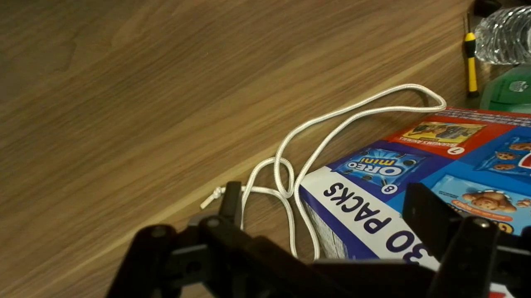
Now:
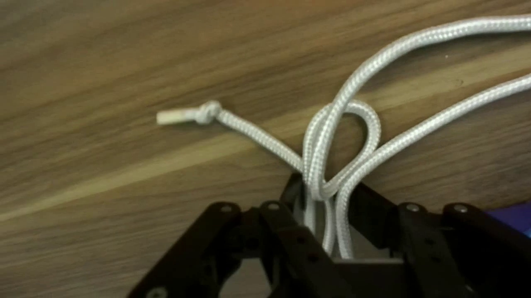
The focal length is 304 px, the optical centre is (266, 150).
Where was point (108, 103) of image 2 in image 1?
[148, 181]
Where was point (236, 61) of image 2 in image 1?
[207, 148]
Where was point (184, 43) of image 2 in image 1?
[183, 146]
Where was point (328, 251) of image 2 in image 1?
on the gripper
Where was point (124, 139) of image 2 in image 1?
[157, 197]
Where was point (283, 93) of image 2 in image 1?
[230, 157]
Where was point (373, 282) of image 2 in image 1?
on the gripper
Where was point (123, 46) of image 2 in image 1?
[155, 153]
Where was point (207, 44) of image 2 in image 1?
[194, 144]
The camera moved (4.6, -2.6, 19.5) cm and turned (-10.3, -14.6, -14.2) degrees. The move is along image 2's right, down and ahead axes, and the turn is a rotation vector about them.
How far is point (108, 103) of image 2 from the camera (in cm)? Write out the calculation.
Same point in image 1: (148, 181)
Lens distortion: small
Corrected for the turn = (148, 181) rotated by (10.3, 14.6, 14.2) degrees = (233, 107)
Disparity in x = 233 - 108 = 125 px
Pixels from centre = 233 - 266 = -33 px
Depth = (focal length · move right - pixels from centre · move ahead) / disparity = (304 · 4.6 - (-33) · 19.5) / 125 = (1398.4 - (-643.5)) / 125 = 2041.9 / 125 = 16.3 cm
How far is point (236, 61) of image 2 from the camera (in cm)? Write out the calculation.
Same point in image 1: (207, 148)
Lens distortion: small
Corrected for the turn = (207, 148) rotated by (10.3, 14.6, 14.2) degrees = (293, 88)
Disparity in x = 293 - 236 = 57 px
Pixels from centre = 293 - 266 = 27 px
Depth = (focal length · move right - pixels from centre · move ahead) / disparity = (304 · 4.6 - 27 · 19.5) / 57 = (1398.4 - 526.5) / 57 = 871.9 / 57 = 15.3 cm
